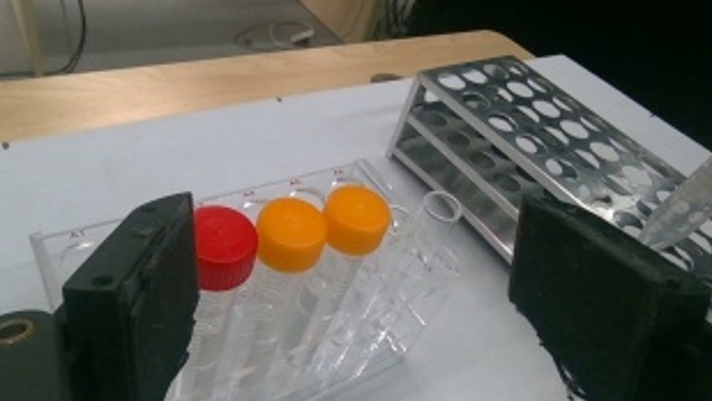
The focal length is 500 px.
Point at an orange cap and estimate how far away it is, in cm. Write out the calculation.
Location: (291, 231)
Edge pixels: (291, 199), (291, 270)
Apparent size = 270 - 199 = 71 px
Physical size ≈ 2.1 cm
Depth = focal length · physical size / apparent size = 500 · 2.1 / 71 = 14.8 cm
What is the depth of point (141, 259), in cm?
7.5
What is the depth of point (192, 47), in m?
1.81
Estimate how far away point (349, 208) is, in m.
0.15
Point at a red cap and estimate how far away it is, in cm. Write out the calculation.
Location: (224, 227)
Edge pixels: (223, 209), (230, 289)
Apparent size = √((230 - 223)² + (289 - 209)²) = 80 px
Physical size ≈ 2.1 cm
Depth = focal length · physical size / apparent size = 500 · 2.1 / 80 = 13.1 cm
